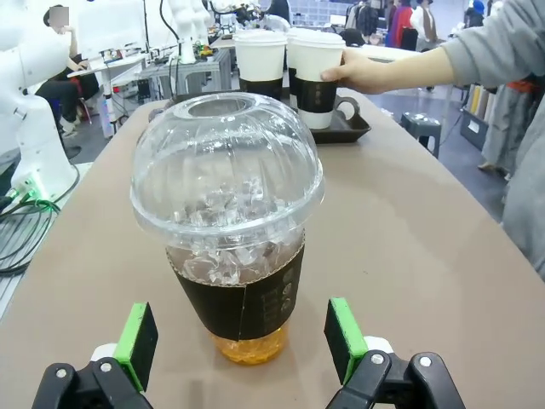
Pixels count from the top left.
Prompt: Point (17, 253) — depth? I need it in cm. Number only.
Response: 48.5

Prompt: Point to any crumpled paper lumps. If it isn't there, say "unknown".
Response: unknown

Prompt: Give the pixel coordinates of any cup. If it isn't there, say "unknown".
Response: (228, 230)

